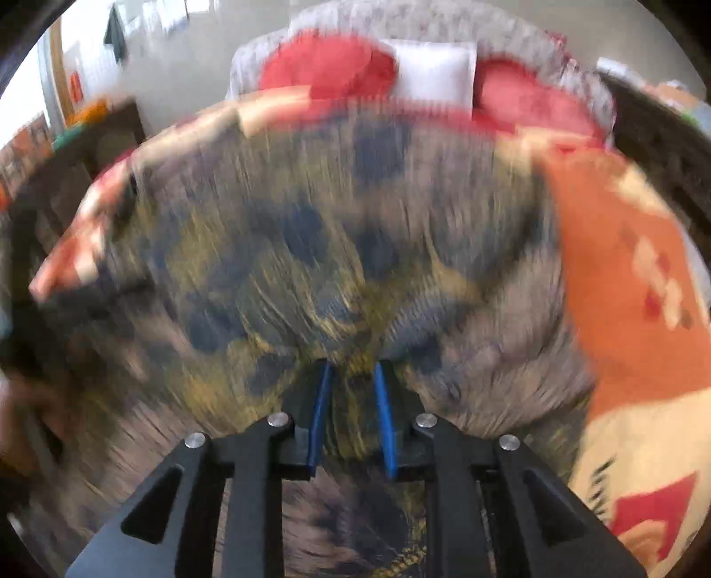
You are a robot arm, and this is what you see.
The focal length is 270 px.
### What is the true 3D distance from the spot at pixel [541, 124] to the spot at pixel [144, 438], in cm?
83.1 cm.

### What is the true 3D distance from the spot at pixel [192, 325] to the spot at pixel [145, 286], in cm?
7.9 cm.

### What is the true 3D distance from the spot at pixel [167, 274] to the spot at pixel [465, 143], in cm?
23.6 cm.

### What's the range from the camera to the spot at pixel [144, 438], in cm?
10.4 cm.

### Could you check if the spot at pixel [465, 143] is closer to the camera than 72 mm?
No.

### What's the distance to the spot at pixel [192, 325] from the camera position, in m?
0.137 m.

